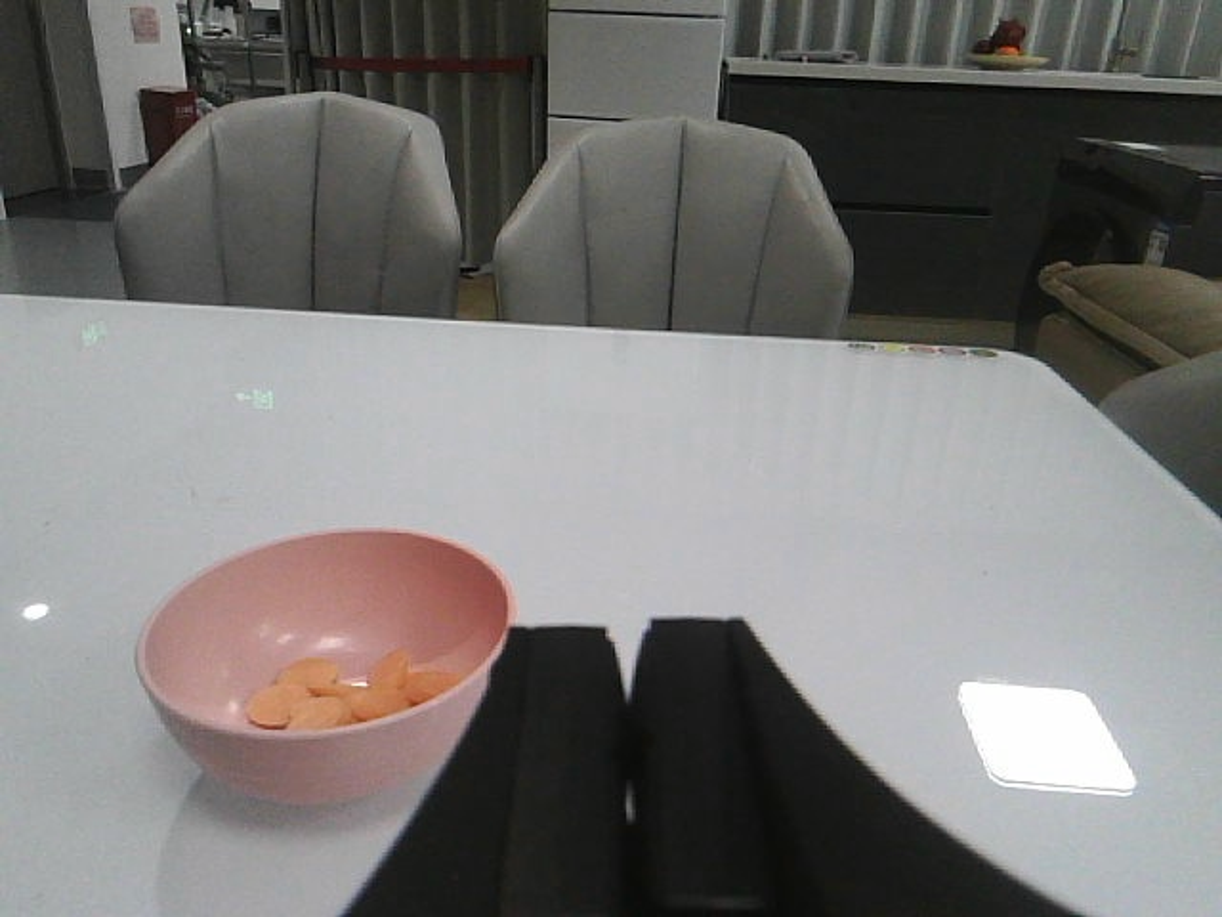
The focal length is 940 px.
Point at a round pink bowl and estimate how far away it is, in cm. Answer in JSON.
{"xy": [346, 597], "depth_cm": 41.2}
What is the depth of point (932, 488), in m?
0.609
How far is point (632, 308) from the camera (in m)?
1.308
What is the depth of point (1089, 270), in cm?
149.4
